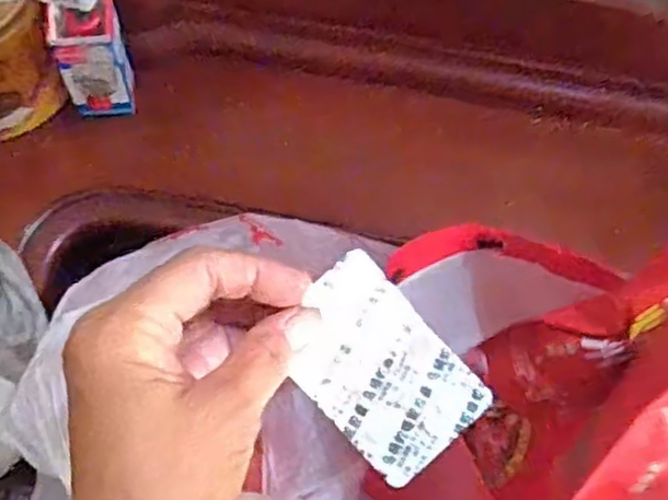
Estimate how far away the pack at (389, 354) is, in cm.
32.9
